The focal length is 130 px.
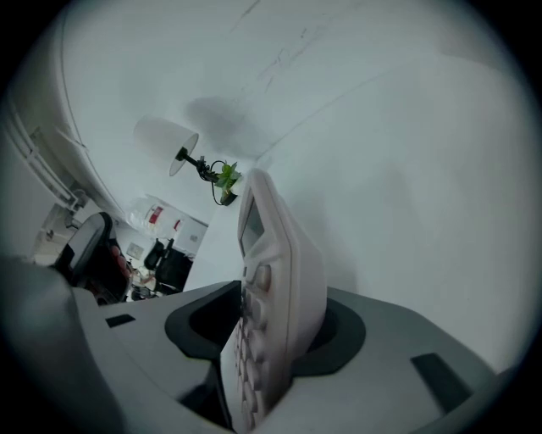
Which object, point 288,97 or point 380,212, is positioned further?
point 288,97

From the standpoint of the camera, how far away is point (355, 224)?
0.365ft

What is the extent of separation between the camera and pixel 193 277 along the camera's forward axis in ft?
1.211

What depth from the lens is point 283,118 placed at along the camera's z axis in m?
0.311

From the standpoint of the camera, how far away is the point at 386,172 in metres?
0.103

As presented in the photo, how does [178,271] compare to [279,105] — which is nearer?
[279,105]

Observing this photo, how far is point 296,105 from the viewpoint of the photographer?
0.274m

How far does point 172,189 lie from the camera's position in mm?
723

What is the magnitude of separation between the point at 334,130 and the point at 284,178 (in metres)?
0.133

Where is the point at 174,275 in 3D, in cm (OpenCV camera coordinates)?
(-98.4, 61.8, 106.3)

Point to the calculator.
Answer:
(275, 253)

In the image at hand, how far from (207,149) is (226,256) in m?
0.419

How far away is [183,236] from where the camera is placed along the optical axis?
931mm

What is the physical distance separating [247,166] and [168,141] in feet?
0.955

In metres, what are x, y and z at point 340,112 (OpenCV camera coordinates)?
(0.149, -0.219, 0.206)

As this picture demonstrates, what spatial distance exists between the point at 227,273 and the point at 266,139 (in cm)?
39.7

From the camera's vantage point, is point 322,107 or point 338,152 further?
point 322,107

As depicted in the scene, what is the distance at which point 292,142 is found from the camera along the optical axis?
29.8 cm
